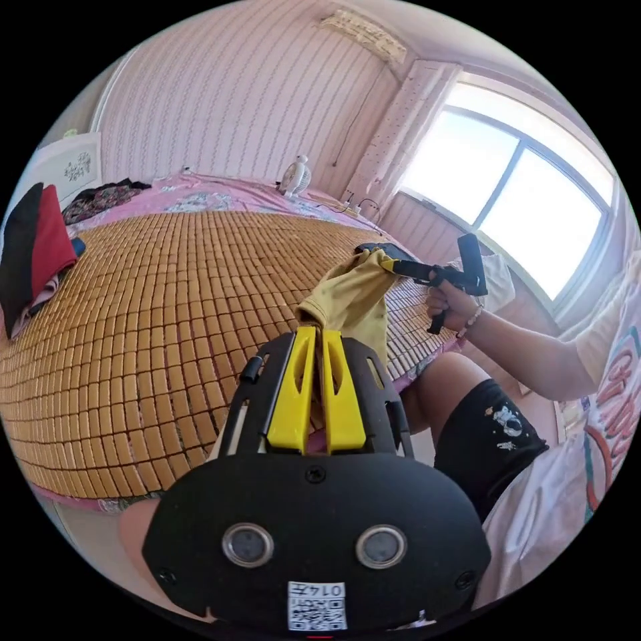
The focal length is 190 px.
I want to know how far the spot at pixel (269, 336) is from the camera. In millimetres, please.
309

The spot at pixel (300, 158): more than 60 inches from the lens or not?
no

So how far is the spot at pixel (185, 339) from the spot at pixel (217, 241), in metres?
0.348

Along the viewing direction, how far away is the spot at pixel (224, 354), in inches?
10.1

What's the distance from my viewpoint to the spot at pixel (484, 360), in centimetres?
125.7

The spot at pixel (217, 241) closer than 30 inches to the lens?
yes

